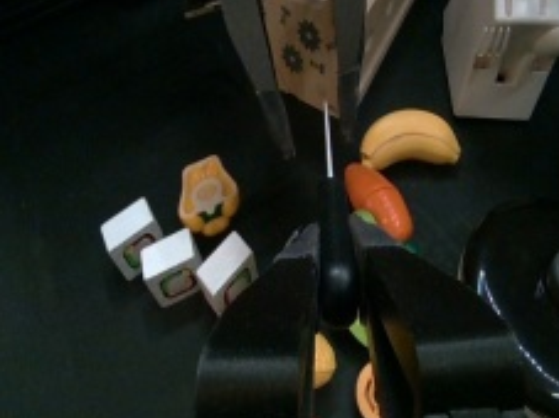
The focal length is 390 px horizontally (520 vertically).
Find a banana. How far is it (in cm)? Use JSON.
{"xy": [405, 134], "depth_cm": 33.5}
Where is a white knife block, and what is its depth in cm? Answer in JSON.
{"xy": [508, 18], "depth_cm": 28.2}
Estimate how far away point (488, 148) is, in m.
0.355
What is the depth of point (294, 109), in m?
0.392
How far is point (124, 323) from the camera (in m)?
0.292
